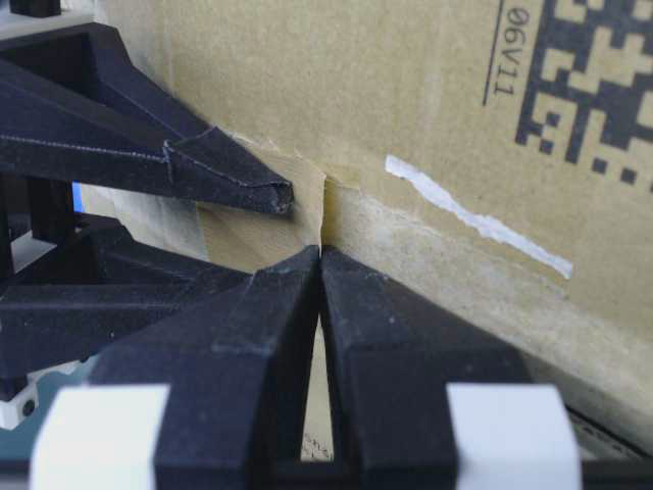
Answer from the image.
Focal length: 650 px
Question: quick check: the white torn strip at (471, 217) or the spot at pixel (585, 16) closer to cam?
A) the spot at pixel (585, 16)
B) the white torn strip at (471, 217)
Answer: A

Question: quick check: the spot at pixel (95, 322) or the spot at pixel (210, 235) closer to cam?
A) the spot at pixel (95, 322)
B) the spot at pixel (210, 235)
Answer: A

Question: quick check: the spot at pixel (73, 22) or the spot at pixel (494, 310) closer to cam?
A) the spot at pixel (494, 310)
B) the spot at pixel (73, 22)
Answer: A

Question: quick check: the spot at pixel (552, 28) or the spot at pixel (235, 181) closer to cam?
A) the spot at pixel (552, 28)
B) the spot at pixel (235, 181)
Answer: A

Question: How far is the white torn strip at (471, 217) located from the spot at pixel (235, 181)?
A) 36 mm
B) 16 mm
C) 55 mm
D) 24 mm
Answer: C

